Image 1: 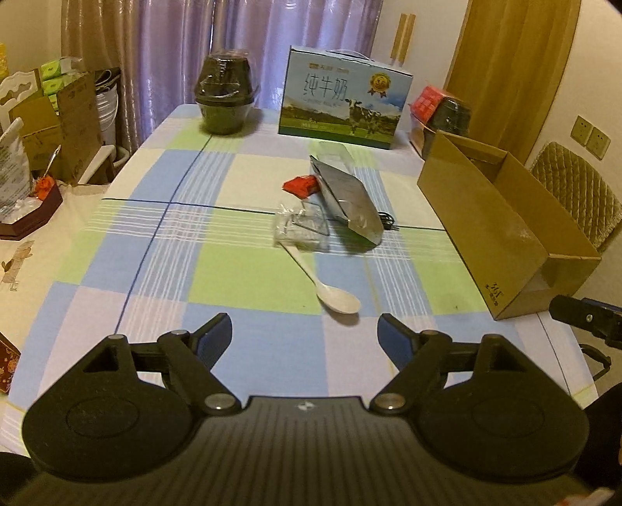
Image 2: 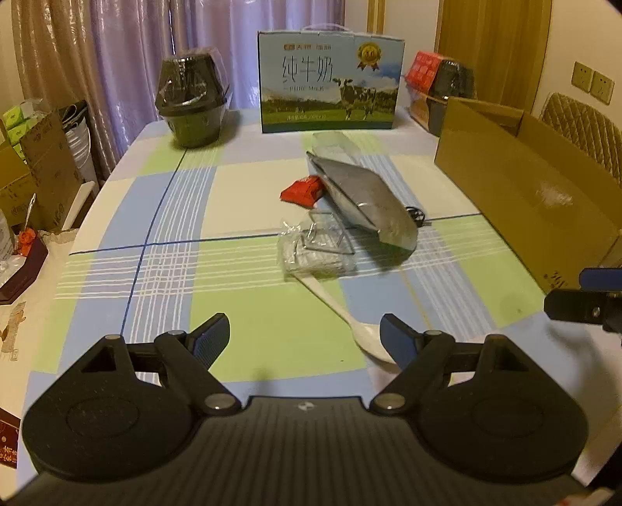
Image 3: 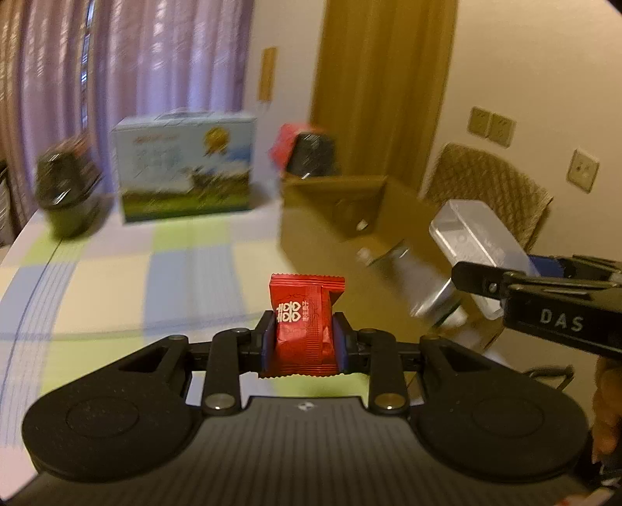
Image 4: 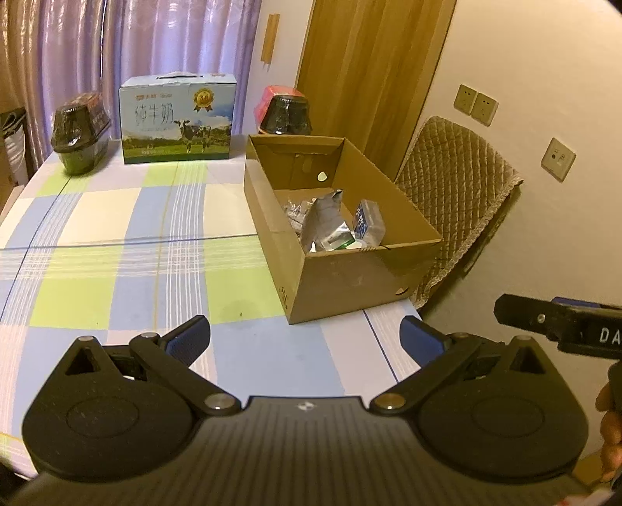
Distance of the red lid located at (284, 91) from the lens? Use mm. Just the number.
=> 637
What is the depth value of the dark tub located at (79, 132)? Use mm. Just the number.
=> 457
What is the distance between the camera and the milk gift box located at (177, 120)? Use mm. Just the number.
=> 569
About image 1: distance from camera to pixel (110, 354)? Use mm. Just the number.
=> 77
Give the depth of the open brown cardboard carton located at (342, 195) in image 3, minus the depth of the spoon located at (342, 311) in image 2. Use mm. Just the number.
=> 245
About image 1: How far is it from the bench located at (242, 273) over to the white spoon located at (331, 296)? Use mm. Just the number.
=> 107
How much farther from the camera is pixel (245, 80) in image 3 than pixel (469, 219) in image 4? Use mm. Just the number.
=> 476
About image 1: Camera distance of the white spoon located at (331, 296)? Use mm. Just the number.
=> 318
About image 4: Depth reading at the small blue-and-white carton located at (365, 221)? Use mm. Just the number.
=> 456
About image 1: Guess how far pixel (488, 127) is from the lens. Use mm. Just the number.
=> 783
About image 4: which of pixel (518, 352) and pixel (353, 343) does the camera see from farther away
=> pixel (353, 343)
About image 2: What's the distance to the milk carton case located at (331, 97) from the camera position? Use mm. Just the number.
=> 493
